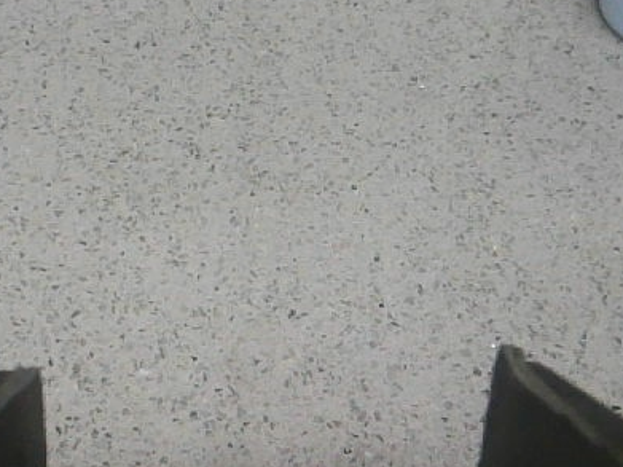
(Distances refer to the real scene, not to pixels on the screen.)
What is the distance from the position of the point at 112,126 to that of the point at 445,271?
145 millimetres

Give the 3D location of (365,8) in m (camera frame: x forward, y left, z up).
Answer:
(0.367, -0.025, 0.104)

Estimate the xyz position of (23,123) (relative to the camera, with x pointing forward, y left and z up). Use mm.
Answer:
(311, 116, 44)

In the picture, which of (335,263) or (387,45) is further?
(387,45)

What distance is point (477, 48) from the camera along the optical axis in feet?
1.19

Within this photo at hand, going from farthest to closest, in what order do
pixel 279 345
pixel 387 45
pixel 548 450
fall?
pixel 387 45
pixel 279 345
pixel 548 450

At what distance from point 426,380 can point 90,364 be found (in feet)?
0.38

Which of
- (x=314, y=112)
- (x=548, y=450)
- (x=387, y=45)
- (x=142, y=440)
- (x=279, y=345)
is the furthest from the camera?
(x=387, y=45)

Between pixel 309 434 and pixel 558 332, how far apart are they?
0.10 m

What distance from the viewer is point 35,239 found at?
0.939 ft

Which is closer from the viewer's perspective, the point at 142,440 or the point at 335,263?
the point at 142,440

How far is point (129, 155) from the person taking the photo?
1.018 ft

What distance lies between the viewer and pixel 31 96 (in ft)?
1.05

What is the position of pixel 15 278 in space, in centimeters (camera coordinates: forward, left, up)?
(27.8, 10.7, -1.6)

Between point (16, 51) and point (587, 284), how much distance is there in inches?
9.86

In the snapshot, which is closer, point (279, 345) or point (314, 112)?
point (279, 345)

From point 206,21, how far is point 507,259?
0.547ft

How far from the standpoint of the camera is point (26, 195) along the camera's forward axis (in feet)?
0.97

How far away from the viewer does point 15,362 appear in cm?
26.2

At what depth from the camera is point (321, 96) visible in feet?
1.11

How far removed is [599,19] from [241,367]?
24.2 centimetres

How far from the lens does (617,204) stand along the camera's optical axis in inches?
12.87

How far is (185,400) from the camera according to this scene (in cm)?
26.3
